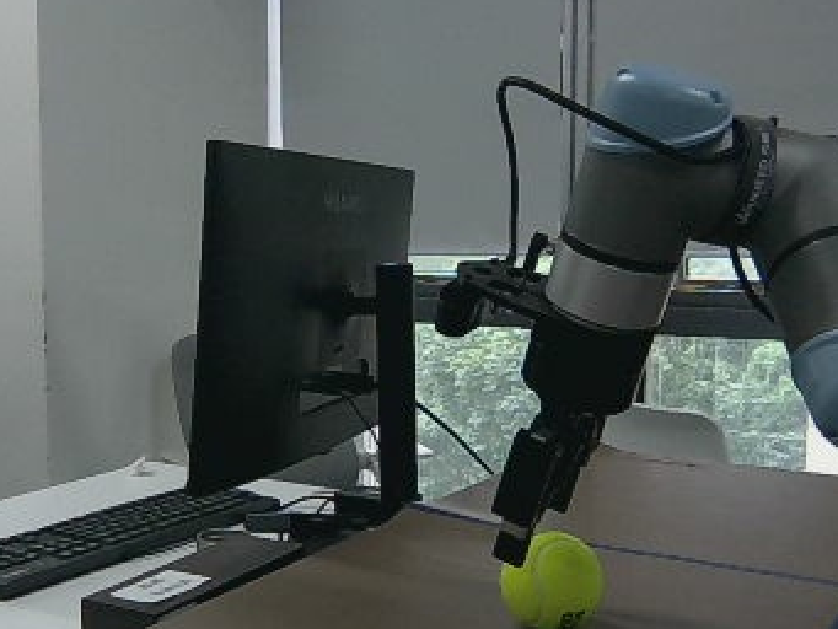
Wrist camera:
The real width of the ball @ x=551, y=595 is roughly 68 millimetres.
Of the keyboard @ x=11, y=566 and the ball @ x=551, y=595, the one farther from the camera is the keyboard.
The real-world distance between the ball @ x=551, y=595 and the keyboard @ x=11, y=566 is approximately 653 millimetres.
